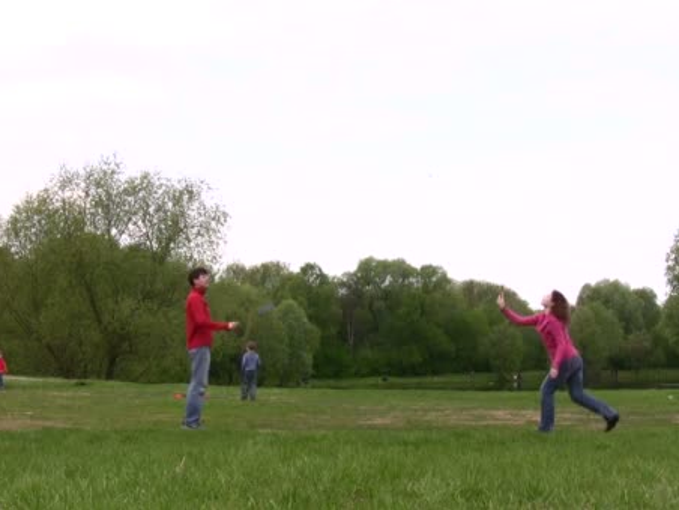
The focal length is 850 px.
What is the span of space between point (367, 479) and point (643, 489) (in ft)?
6.21

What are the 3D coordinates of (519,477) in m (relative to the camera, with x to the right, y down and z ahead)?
(1.29, 1.60, 6.04)

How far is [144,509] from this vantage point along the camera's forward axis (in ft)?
15.5

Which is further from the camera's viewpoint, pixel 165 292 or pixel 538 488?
pixel 165 292

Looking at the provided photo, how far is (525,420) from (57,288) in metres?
43.7

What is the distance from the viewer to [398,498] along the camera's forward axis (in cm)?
516

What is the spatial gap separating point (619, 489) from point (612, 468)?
1292 millimetres

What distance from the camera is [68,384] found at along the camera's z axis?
117 ft

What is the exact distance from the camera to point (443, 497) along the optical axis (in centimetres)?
522

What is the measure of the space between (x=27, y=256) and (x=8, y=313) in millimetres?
4188

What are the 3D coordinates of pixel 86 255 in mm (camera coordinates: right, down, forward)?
(-15555, 0, 53055)

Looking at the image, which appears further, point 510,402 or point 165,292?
point 165,292

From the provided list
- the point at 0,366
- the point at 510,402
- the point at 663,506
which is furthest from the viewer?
the point at 0,366

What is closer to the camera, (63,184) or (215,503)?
(215,503)

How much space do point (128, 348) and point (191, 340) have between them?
45.3 metres

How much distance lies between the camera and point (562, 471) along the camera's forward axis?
6.38 m

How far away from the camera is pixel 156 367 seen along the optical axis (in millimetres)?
56526

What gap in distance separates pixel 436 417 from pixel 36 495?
11.5 metres

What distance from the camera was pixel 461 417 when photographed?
16348 millimetres

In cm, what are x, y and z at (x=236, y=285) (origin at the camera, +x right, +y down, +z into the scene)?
(-736, 215, 6128)

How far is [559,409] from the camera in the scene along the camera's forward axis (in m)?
19.2

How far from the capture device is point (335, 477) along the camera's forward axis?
238 inches

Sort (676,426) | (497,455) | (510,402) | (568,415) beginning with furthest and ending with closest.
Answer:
(510,402)
(568,415)
(676,426)
(497,455)
